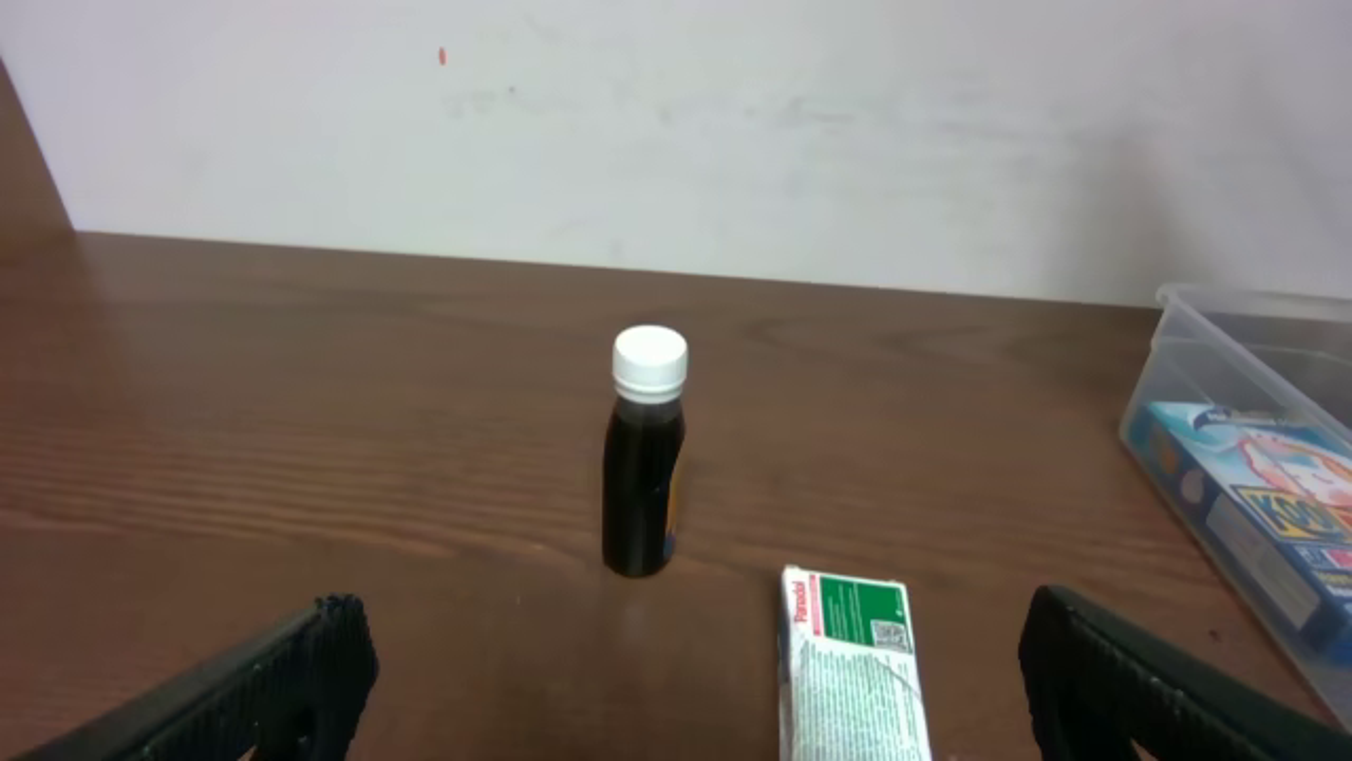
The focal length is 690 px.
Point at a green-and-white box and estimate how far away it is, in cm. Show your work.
Location: (852, 707)
Edge pixels: (780, 663), (915, 663)
Size in pixels = 915 − 780 = 135 px
Actual size ≈ 5.0 cm
Distance = focal length × actual size / size in pixels = 690 × 5.0 / 135 = 25.6 cm
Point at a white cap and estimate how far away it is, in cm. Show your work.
Location: (649, 345)
Edge pixels: (649, 326), (649, 402)
Size in pixels = 402 − 326 = 76 px
Actual size ≈ 3.1 cm
Distance = focal length × actual size / size in pixels = 690 × 3.1 / 76 = 28.1 cm
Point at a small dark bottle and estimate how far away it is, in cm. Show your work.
Location: (645, 434)
Edge pixels: (605, 448), (678, 454)
Size in pixels = √((678 − 605)² + (454 − 448)²) = 73 px
Actual size ≈ 3.1 cm
Distance = focal length × actual size / size in pixels = 690 × 3.1 / 73 = 29.3 cm
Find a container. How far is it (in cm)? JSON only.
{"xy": [1236, 440], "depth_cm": 35.3}
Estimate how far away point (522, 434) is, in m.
0.407
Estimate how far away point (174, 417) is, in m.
0.402
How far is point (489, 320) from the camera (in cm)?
52.9
